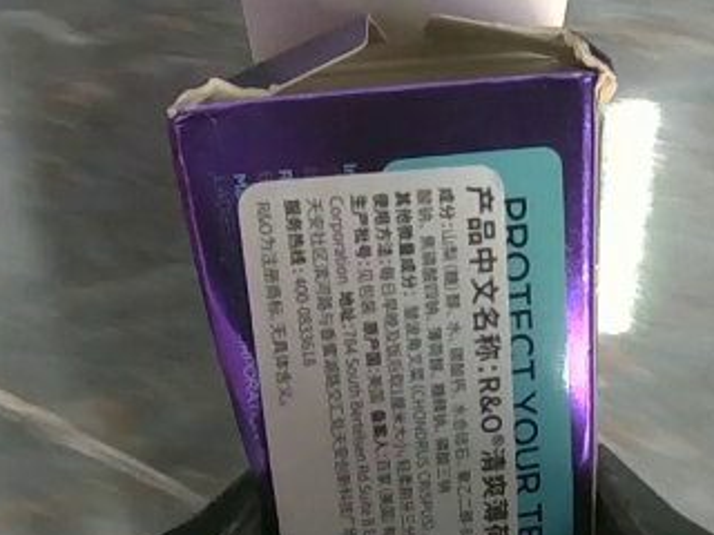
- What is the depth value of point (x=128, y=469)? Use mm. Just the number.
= 170
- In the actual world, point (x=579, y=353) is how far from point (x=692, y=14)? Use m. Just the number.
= 0.113
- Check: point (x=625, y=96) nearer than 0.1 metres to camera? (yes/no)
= No.
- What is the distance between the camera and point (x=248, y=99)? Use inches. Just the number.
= 3.8
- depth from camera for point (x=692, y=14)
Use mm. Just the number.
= 185
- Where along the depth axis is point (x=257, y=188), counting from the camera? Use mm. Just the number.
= 98
